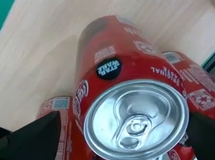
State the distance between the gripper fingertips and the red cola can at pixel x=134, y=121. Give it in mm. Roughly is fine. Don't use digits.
Seventeen millimetres
